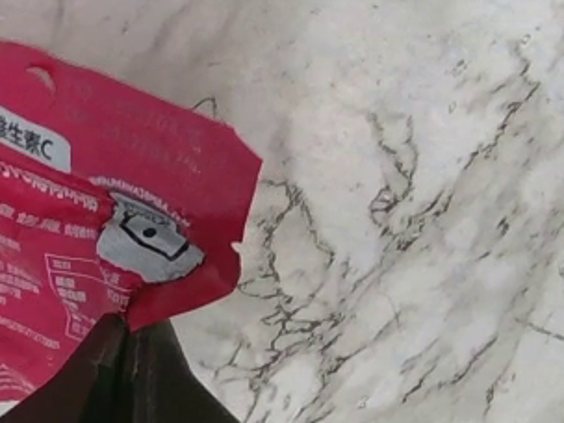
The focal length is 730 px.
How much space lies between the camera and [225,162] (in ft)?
0.406

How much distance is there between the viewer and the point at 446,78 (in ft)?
0.539

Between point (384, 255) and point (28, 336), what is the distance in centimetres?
8.6

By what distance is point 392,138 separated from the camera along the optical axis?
0.169m

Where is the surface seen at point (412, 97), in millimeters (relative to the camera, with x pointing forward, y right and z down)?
(165, 28, -25)

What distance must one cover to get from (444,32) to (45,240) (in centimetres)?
9.3

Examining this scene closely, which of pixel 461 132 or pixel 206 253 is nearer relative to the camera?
pixel 206 253

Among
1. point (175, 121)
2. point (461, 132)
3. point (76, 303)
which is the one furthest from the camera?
point (461, 132)

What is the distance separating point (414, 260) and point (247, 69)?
0.062 metres

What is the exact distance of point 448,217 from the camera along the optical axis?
178 mm

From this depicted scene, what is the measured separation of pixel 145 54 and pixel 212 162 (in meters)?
0.043

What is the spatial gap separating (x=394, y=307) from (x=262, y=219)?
42 millimetres

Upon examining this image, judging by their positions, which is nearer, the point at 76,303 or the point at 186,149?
the point at 186,149

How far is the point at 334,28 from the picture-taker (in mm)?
157

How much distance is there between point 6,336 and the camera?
6.20 inches

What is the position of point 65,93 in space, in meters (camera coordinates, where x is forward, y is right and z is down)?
(0.125, -0.038, -0.021)

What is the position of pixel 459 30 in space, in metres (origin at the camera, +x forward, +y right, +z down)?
(0.160, 0.036, -0.038)

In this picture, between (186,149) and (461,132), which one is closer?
(186,149)

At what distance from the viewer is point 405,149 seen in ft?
0.558

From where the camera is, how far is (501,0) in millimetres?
159

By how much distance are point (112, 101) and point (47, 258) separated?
40mm

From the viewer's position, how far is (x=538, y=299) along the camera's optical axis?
191mm

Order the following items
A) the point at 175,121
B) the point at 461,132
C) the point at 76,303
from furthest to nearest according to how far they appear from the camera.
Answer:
the point at 461,132, the point at 76,303, the point at 175,121
